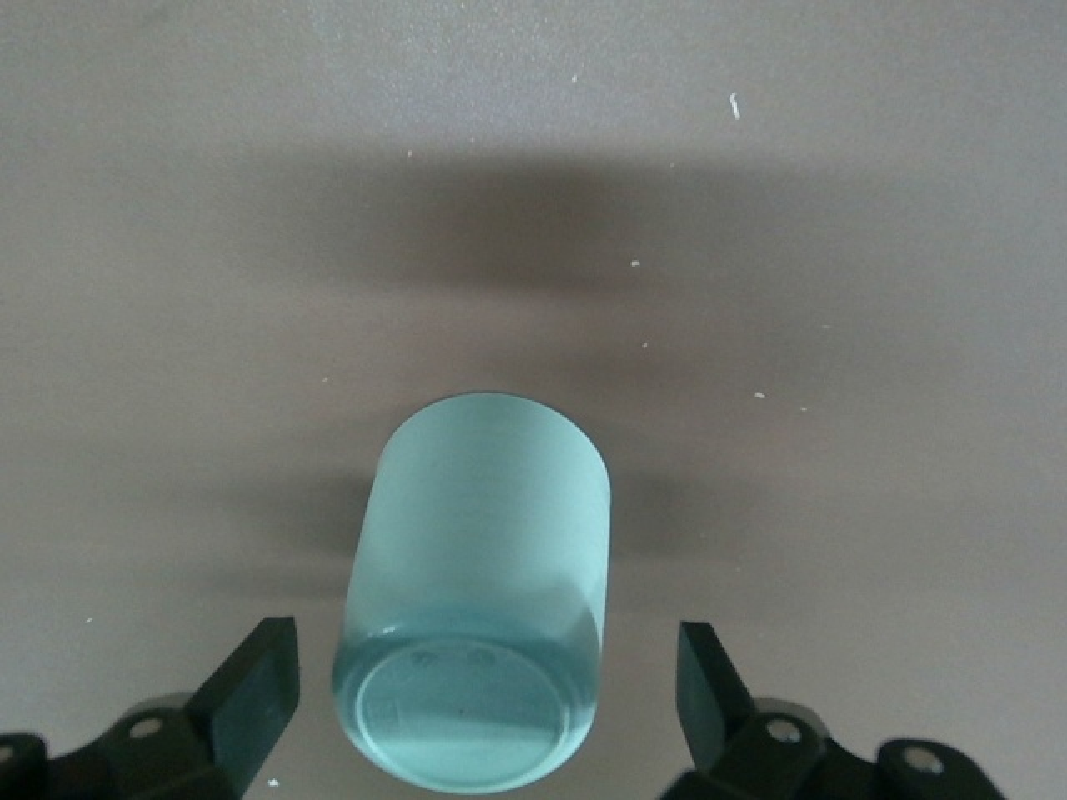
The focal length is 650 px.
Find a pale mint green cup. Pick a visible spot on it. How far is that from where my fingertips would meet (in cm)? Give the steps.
Where the fingertips would meet: pixel (495, 637), depth ≈ 16.4 cm
Pale mint green cup: pixel (469, 662), depth ≈ 12.5 cm
Ahead = object depth − fingertip depth = 12.5 − 16.4 = -3.9 cm
Right of the fingertips ≈ -0.3 cm
Down from the fingertips ≈ -0.9 cm
Total distance = √(ahead² + right² + down²) = √((-3.9)² + (-0.3)² + (-0.9)²) = 4.0 cm
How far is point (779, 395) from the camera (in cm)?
19.0
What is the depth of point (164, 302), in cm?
18.1
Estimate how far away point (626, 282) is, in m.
0.177
